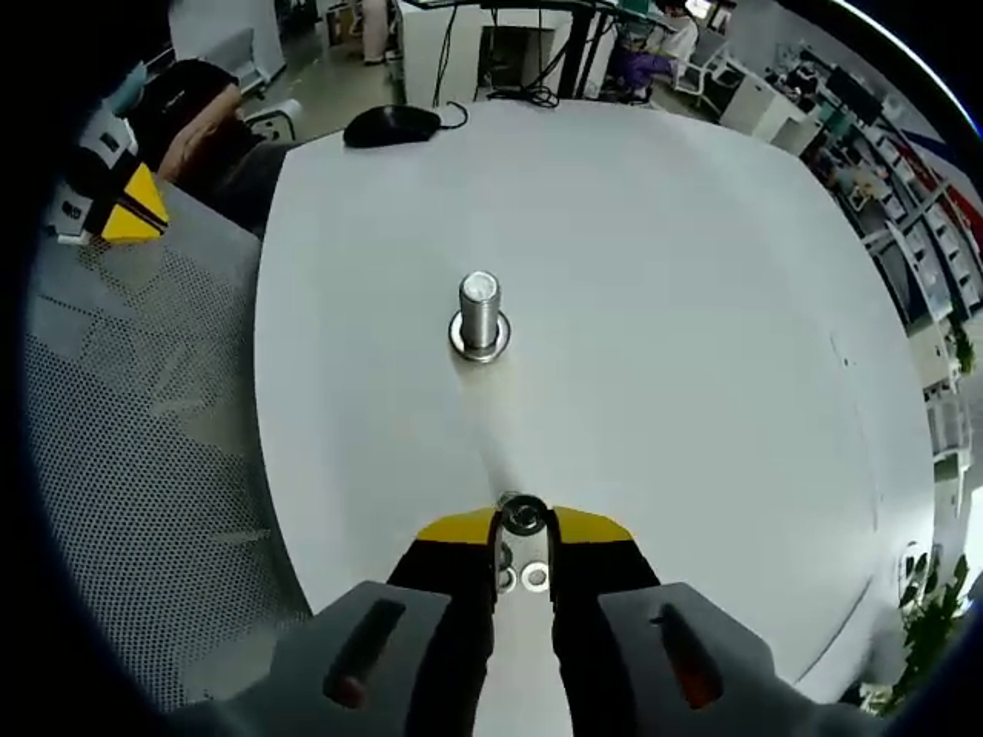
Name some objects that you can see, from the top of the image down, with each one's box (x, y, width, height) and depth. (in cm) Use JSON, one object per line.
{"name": "black computer mouse", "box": [344, 106, 97, 41], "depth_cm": 25.3}
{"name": "silver metal bolt", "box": [450, 270, 60, 92], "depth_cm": 16.9}
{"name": "small metal washer", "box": [448, 312, 62, 52], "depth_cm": 18.6}

